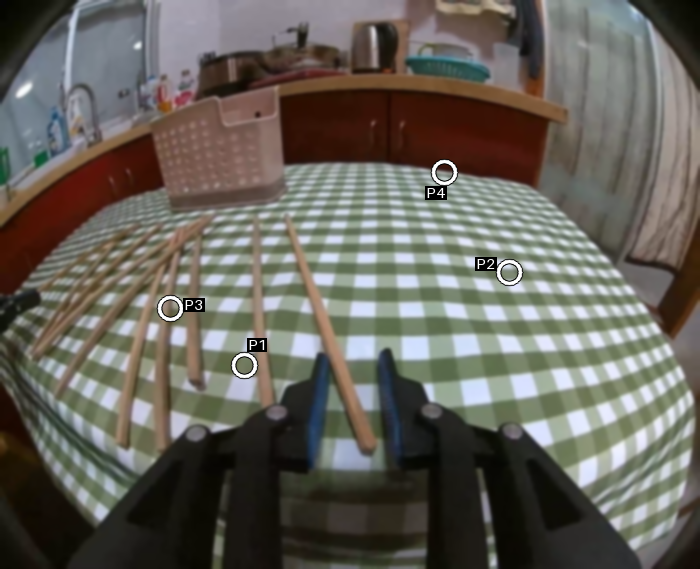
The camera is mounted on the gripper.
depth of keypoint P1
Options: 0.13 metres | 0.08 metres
0.13 metres

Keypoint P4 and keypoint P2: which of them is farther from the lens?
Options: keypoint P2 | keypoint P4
keypoint P4

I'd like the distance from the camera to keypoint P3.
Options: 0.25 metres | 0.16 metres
0.16 metres

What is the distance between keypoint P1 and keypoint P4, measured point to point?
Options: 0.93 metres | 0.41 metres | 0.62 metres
0.41 metres

